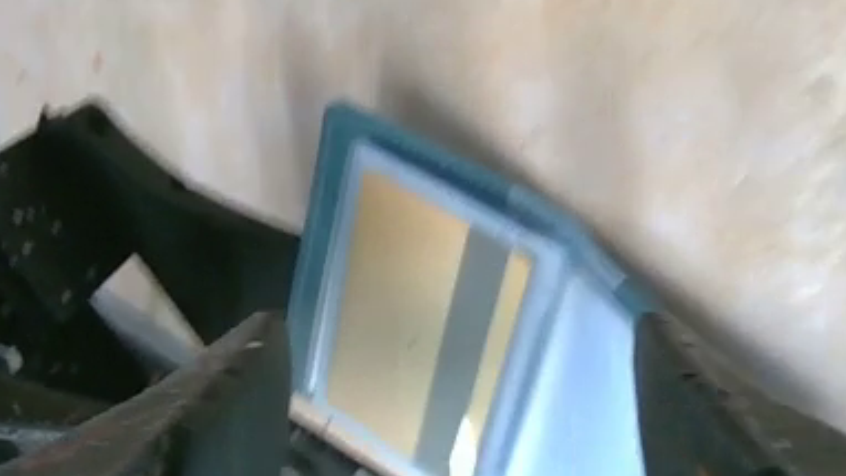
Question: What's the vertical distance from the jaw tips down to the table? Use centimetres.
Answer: 7.8

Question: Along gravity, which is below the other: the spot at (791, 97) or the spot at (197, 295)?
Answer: spot at (791, 97)

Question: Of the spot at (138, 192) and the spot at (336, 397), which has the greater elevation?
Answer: spot at (138, 192)

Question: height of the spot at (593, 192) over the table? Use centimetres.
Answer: 0.0

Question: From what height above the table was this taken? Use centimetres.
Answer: 16.6

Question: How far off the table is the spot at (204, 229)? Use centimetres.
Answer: 4.5

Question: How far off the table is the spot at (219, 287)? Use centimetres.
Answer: 4.2

